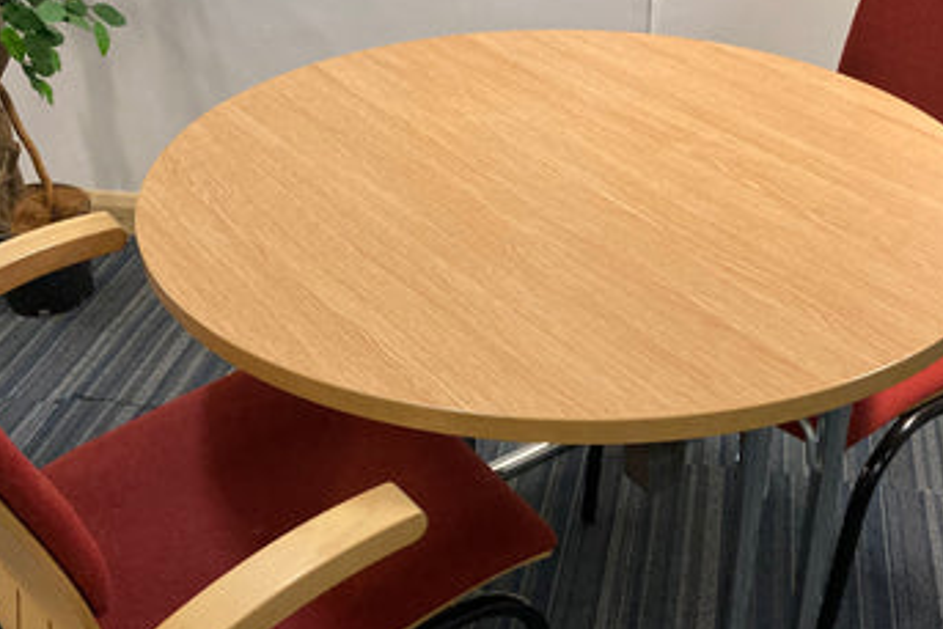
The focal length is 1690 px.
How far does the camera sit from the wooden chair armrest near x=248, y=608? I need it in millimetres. approximately 1372 mm
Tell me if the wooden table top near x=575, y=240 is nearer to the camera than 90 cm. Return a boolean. false
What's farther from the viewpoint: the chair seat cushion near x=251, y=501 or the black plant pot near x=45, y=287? the black plant pot
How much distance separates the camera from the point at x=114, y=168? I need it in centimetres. approximately 287.5 cm
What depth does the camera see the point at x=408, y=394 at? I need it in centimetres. approximately 144.5 cm
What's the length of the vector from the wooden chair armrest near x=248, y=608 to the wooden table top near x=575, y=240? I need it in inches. approximately 19.1 in
